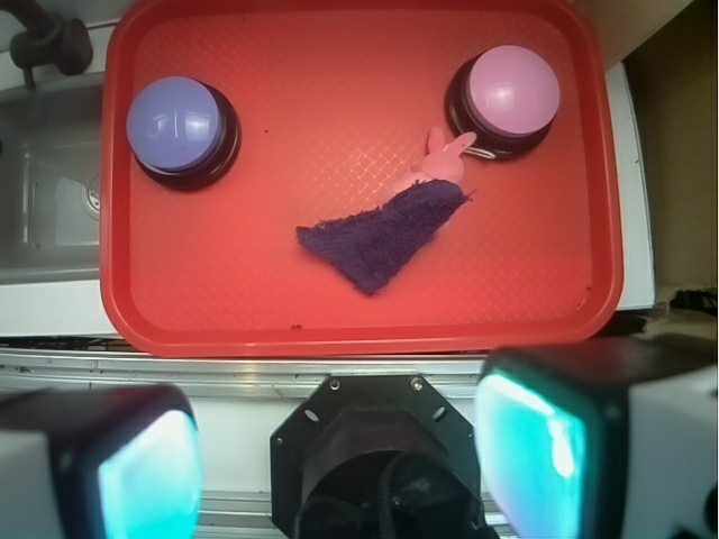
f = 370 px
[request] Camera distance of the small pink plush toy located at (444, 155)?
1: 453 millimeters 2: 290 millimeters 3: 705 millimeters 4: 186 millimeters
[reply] 2
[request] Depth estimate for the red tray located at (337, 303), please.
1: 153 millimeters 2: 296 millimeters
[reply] 2
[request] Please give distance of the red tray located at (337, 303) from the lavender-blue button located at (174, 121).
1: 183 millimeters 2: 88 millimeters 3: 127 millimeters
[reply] 1
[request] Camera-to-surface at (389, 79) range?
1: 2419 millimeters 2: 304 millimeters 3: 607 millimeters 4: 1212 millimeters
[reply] 2
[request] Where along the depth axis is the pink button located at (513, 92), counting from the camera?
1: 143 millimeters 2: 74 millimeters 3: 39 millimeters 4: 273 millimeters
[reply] 4
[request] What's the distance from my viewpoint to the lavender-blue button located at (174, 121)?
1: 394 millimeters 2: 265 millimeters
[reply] 2
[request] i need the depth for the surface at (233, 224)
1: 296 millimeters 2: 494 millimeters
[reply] 1
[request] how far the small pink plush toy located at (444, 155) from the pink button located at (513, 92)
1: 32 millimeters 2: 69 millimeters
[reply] 2
